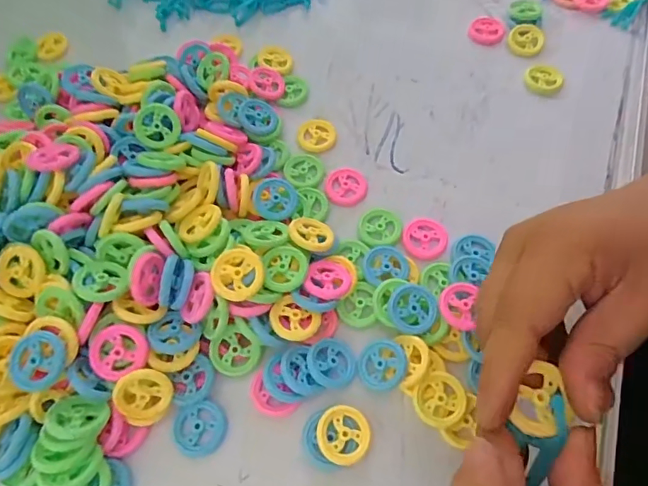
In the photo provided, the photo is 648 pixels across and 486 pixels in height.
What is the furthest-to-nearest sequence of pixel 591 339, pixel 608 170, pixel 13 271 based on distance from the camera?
pixel 608 170
pixel 13 271
pixel 591 339

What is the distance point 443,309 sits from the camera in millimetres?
279

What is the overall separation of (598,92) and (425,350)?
261 mm

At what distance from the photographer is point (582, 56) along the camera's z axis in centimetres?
39.0

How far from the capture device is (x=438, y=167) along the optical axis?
0.344 meters

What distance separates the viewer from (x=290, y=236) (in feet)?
0.950

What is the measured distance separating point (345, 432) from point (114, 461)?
0.125 m

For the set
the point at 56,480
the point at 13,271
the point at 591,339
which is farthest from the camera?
the point at 13,271

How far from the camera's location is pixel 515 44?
396 mm

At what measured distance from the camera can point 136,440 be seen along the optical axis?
0.854ft

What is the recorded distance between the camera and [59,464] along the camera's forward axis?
233mm

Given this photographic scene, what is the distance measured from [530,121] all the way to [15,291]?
1.217ft

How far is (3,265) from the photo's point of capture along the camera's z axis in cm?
26.9

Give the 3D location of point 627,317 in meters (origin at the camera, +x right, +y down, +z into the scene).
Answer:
(0.122, 0.030, 0.187)

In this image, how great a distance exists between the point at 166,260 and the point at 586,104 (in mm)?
334

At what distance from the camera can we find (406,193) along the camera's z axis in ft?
1.095

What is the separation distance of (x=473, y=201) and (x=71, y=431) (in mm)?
281

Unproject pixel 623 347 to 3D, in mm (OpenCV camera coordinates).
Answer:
(120, 42, 186)

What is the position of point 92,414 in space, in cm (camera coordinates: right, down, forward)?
(-12.3, 9.1, 24.7)

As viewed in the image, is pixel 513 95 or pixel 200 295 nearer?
pixel 200 295

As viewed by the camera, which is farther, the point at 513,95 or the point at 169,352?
the point at 513,95

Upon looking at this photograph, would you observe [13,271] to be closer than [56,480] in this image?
No

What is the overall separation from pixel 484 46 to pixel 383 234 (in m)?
0.208
